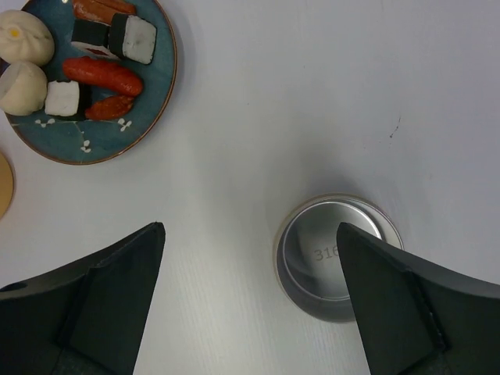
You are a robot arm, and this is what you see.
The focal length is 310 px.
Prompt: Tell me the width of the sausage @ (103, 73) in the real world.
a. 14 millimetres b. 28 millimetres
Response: b.

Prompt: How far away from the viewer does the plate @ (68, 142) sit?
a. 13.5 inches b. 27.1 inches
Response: a.

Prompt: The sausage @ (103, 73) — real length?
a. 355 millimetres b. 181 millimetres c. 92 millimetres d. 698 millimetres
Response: c.

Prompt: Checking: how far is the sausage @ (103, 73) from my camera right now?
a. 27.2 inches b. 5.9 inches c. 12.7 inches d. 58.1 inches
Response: c.

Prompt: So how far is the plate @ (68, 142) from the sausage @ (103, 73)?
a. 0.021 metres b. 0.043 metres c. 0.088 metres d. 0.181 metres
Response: c.

